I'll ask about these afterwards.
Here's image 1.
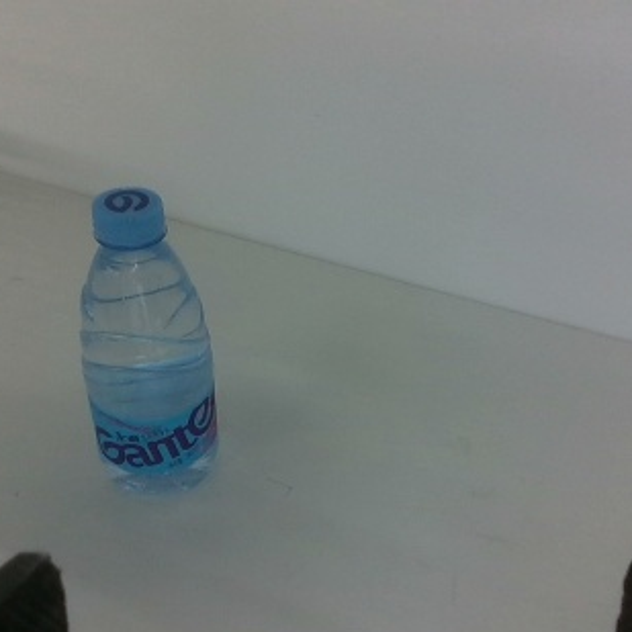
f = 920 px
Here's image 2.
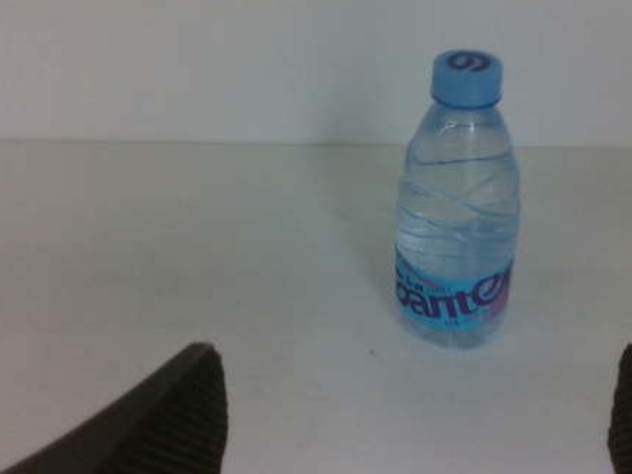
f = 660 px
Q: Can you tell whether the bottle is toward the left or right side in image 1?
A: left
